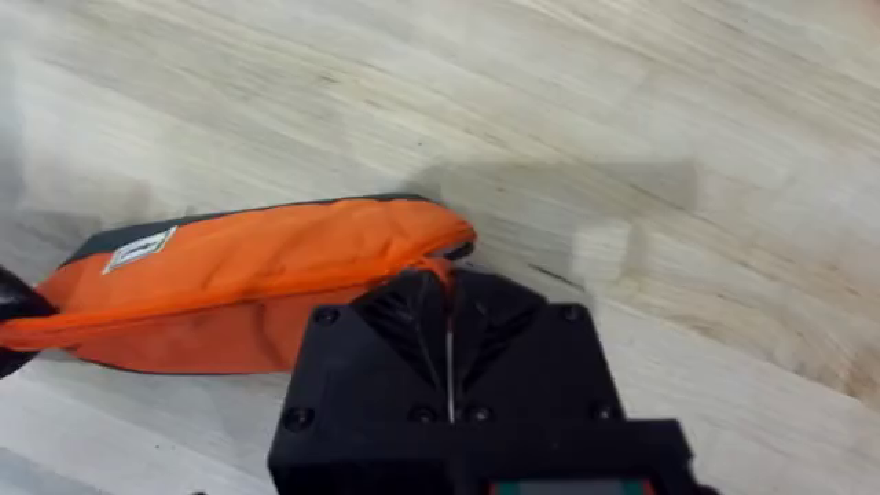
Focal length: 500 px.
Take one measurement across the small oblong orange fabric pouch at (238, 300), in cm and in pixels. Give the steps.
Physical size ~ 7.9 cm
Endpoints: (229, 214), (246, 371)
Size in the image = sqrt((246 - 229)**2 + (371 - 214)**2) = 158 px
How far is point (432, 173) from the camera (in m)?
0.296
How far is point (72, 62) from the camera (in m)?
0.300
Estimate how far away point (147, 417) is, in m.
0.305
